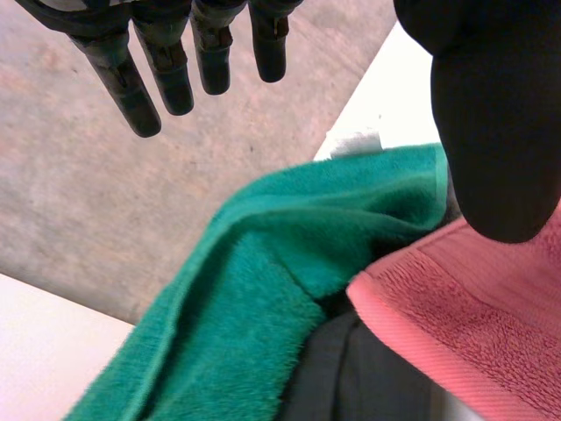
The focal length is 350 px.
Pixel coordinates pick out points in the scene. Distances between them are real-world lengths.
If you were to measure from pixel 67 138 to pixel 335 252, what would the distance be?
0.48 meters

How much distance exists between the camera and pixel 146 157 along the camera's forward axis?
53.6 cm

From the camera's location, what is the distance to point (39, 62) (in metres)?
0.47

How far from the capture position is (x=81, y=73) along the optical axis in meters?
0.49

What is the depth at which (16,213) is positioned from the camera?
1.685ft

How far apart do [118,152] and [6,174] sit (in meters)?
0.16

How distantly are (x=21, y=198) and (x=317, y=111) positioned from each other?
0.48 m

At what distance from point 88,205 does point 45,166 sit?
0.08m

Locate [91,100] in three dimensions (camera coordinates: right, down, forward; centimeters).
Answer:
(-27.8, -16.6, 50.1)

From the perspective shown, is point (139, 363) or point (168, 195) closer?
point (139, 363)

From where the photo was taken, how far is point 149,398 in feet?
0.52

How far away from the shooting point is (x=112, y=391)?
167 mm

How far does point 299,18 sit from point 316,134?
0.597 ft

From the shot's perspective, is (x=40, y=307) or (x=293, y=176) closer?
(x=293, y=176)

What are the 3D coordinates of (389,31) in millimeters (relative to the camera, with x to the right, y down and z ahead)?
(182, -307, 575)

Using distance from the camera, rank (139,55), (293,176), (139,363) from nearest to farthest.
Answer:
(139,363) < (293,176) < (139,55)

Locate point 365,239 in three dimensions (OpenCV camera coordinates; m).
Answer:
(0.049, 0.015, 0.198)

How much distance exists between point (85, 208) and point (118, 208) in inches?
1.91

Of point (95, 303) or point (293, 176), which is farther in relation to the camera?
point (95, 303)

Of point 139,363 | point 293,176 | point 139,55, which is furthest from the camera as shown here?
point 139,55

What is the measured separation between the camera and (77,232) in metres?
0.54

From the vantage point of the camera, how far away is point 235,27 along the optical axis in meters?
0.52

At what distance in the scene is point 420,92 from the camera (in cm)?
38.0
